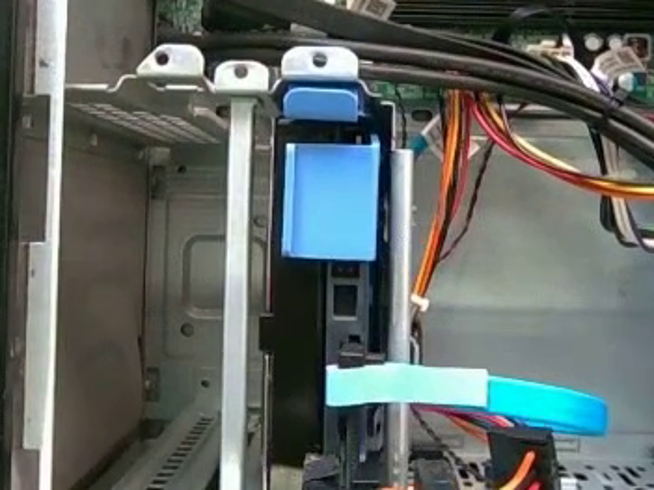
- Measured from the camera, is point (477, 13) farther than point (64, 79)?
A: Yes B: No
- A
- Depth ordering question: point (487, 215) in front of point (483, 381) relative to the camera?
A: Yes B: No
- B
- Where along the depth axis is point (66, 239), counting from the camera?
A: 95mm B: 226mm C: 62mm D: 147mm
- B
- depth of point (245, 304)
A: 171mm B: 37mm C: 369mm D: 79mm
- A
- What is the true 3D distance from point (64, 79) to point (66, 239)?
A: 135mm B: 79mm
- B
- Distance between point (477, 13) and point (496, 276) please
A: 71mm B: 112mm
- B
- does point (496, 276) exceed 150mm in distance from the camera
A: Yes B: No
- A
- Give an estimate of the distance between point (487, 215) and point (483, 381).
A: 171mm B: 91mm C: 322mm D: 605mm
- A
